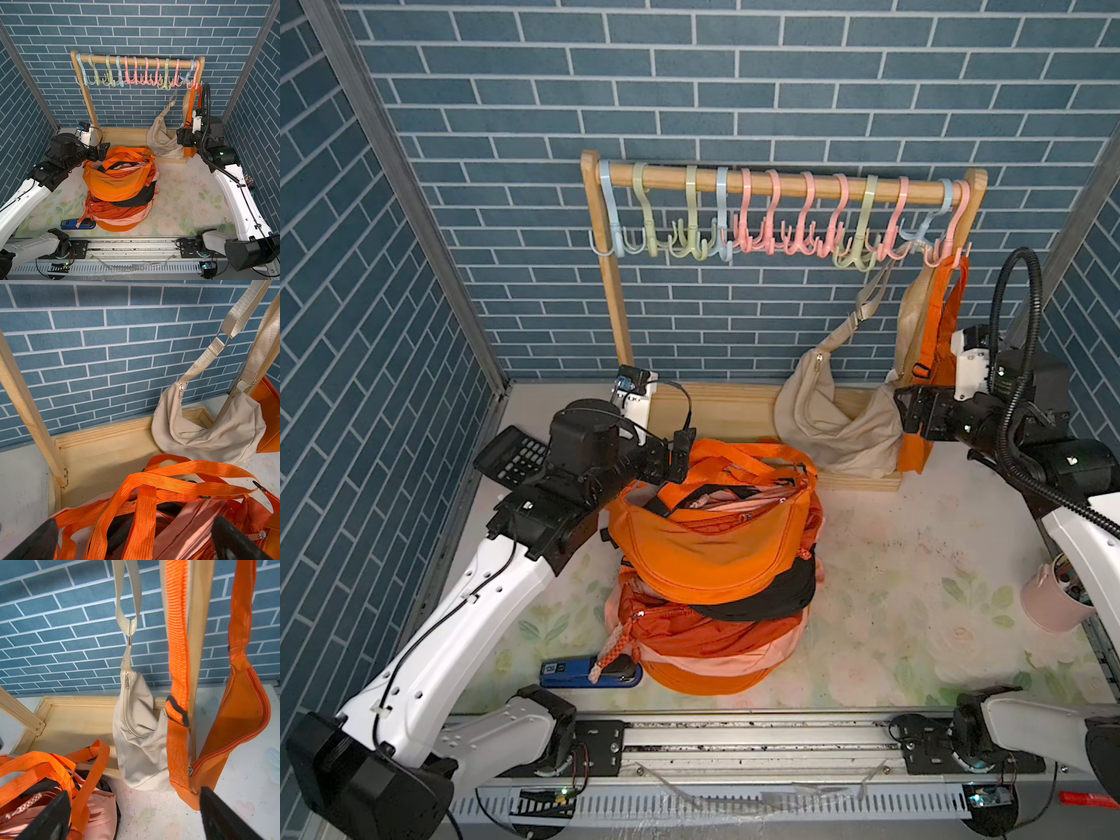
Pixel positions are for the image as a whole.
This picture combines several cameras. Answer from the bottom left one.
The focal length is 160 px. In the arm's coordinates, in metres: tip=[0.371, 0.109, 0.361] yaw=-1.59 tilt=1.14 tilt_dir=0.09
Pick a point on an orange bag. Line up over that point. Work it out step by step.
Orange bag: at (244, 715)
Going straight down, the gripper lands at: (165, 826)
Gap right in the image ~ 0.176 m
Gap up in the image ~ 0.154 m
Image right, in the arm's axes = (cos(yaw), sin(yaw)) = (cos(-1.59), sin(-1.59)) = (-0.019, -1.000)
Image up, in the arm's axes = (-sin(yaw), cos(yaw)) = (1.000, -0.019)
Move = gap right * image right + gap up * image up = 0.176 * (-0.019, -1.000) + 0.154 * (1.000, -0.019) = (0.151, -0.179) m
Goal = tip + move = (0.371, 0.109) + (0.151, -0.179) = (0.522, -0.070) m
Distance to move = sqrt(0.151**2 + (-0.179)**2) = 0.234 m
Lined up already (within 0.02 m)? 0.234 >= 0.02, so no
